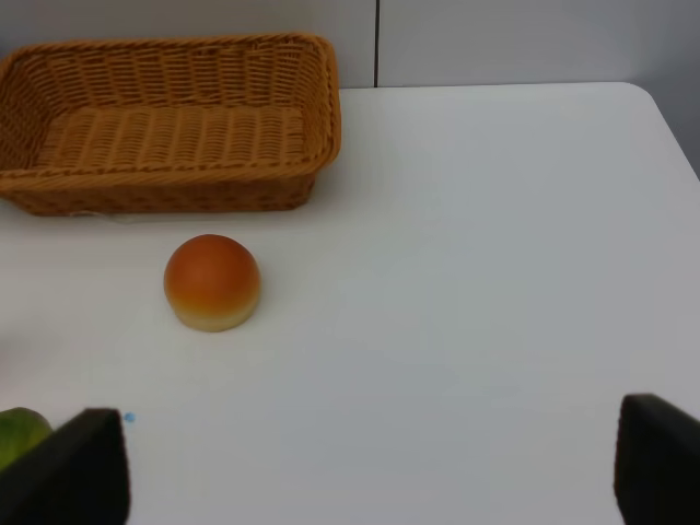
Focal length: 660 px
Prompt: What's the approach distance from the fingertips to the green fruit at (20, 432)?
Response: 201mm

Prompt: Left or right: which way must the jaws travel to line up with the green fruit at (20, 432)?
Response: Left

